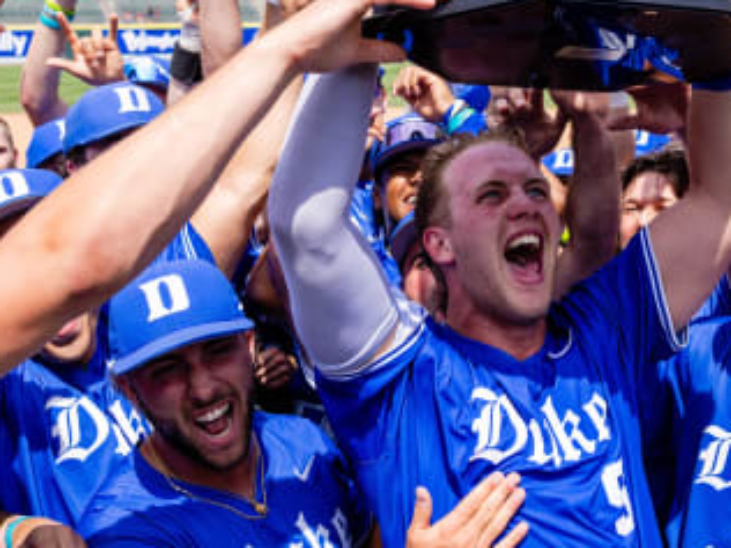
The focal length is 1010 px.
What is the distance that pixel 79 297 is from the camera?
5.31 feet

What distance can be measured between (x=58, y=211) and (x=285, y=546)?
1199 millimetres

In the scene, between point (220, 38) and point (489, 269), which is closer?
point (489, 269)

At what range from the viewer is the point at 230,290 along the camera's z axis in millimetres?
2668

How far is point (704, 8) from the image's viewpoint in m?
1.86

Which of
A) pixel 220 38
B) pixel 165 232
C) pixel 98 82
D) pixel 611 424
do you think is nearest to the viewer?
pixel 165 232

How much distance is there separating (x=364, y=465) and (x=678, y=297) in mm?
935

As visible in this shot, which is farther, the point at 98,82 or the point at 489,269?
the point at 98,82

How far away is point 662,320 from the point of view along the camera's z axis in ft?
8.51

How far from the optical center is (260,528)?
251 cm

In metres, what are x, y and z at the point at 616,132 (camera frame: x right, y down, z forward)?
(0.87, -0.49, 3.39)

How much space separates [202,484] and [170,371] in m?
0.28

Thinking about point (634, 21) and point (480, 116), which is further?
point (480, 116)

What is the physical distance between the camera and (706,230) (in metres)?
2.62

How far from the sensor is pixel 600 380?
2.49 meters

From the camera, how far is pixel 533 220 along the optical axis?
8.17 feet

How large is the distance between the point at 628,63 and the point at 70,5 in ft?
11.0

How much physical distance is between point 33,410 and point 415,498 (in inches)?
42.2

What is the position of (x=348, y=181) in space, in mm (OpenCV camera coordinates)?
(-36, -207, 2249)

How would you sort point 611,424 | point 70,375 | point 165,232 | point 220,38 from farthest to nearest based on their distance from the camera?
point 220,38, point 70,375, point 611,424, point 165,232

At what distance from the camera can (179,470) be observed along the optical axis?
2530 mm

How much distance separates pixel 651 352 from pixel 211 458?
1.16 m

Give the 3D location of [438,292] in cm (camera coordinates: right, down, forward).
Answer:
(21, 5, 283)
